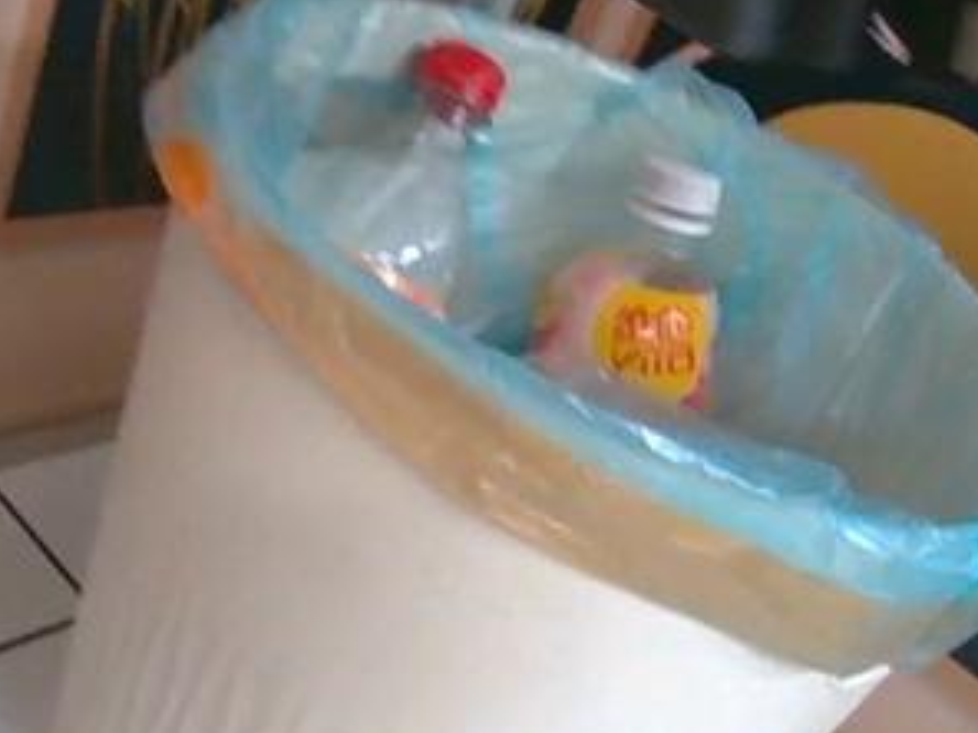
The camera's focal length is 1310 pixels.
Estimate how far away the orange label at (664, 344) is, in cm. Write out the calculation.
True span ≈ 4.3 cm
Endpoints: (591, 333), (709, 351)
Apparent span = √((709 − 591)² + (351 − 333)²) = 119 px
Depth = focal length × true span / apparent span = 1310 × 4.3 / 119 = 47.3 cm
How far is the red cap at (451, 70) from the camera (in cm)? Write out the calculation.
True span ≈ 3.2 cm
Endpoints: (416, 56), (505, 92)
Apparent span = √((505 − 416)² + (92 − 56)²) = 96 px
Depth = focal length × true span / apparent span = 1310 × 3.2 / 96 = 43.7 cm
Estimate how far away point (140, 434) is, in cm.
35.3
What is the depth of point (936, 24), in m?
0.180
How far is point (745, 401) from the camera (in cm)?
47.6
